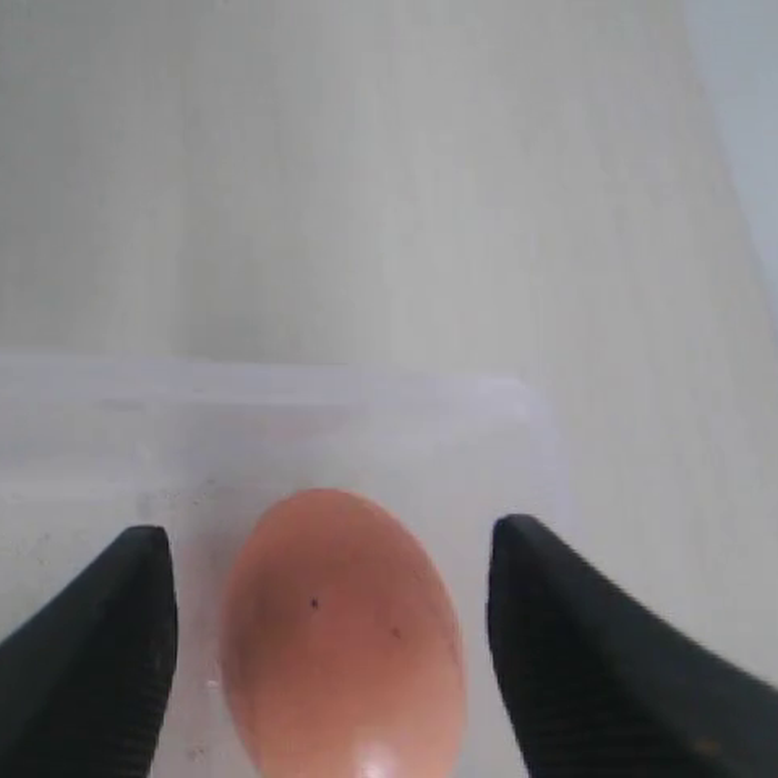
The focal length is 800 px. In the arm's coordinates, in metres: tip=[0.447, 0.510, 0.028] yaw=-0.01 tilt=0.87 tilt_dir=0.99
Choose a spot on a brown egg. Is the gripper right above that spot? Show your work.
Brown egg: pixel (342, 649)
Where the gripper would land: (296, 585)
Error right in the image: about 0.007 m
Error up in the image: about -0.009 m
Image right, in the arm's axes = (cos(yaw), sin(yaw)) = (cos(-0.01), sin(-0.01)) = (1.000, -0.010)
Image up, in the arm's axes = (-sin(yaw), cos(yaw)) = (0.010, 1.000)
Move = error right * image right + error up * image up = 0.007 * (1.000, -0.010) + (-0.009) * (0.010, 1.000) = (0.007, -0.009) m
New position = tip + move = (0.447, 0.510) + (0.007, -0.009) = (0.454, 0.501) m
Distance to move = sqrt(0.007^2 + (-0.009)^2) = 0.011 m
Lined up (within 0.02 m)? 0.011 < 0.02, so yes
